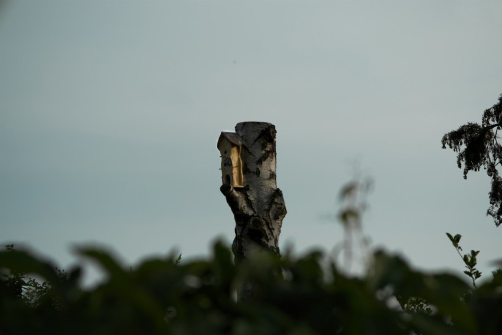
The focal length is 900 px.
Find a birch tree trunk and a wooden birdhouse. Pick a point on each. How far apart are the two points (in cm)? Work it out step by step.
Birch tree trunk: at (255, 196), depth ≈ 459.9 cm
Wooden birdhouse: at (231, 159), depth ≈ 475.7 cm
Offset across the image ≈ 23.0 cm
Depth offset = 475.7 - 459.9 = 15.8 cm
Straight-line distance = √(offset across the image² + depth offset²) = √(23.0² + 15.8²) = 27.9 cm
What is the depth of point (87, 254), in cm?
202.9
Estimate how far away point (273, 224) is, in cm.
456.5
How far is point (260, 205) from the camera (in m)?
4.573
